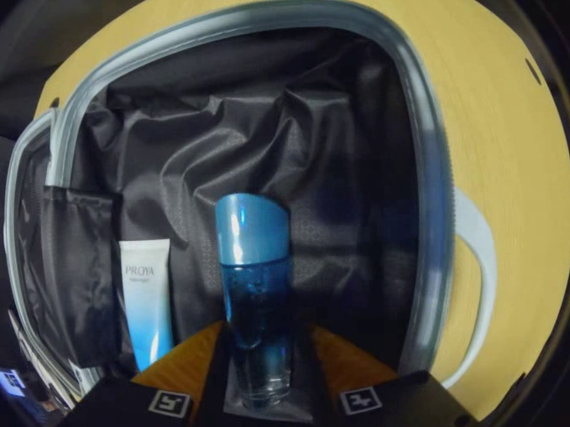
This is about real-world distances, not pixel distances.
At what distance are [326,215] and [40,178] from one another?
0.911ft

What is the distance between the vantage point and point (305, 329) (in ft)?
0.415

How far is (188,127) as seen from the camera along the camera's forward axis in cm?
15.9

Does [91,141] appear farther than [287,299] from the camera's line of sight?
Yes

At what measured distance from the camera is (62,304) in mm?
129

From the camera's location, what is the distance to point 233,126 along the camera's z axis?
0.503ft

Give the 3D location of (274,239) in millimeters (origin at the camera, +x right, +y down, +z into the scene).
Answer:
(-5, 14, 129)

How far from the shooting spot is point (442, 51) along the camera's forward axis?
16.6cm

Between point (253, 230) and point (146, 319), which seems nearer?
point (253, 230)

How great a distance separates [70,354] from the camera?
0.125 metres

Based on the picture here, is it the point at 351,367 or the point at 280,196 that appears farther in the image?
the point at 280,196

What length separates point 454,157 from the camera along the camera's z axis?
170 millimetres

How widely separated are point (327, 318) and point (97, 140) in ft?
0.720

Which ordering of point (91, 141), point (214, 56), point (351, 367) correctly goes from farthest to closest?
point (91, 141)
point (214, 56)
point (351, 367)

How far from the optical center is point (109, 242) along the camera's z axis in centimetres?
16.8

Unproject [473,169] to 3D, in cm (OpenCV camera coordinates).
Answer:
(14.9, -3.8, 16.7)

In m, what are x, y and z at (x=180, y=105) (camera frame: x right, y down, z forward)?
(-0.070, -0.084, 0.157)

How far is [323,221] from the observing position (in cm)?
14.5

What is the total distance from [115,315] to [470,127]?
1.108 feet

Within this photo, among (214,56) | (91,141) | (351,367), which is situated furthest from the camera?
(91,141)

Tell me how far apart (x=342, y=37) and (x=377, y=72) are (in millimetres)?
27

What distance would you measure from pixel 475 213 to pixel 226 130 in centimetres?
19.1

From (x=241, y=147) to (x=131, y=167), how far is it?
0.293ft
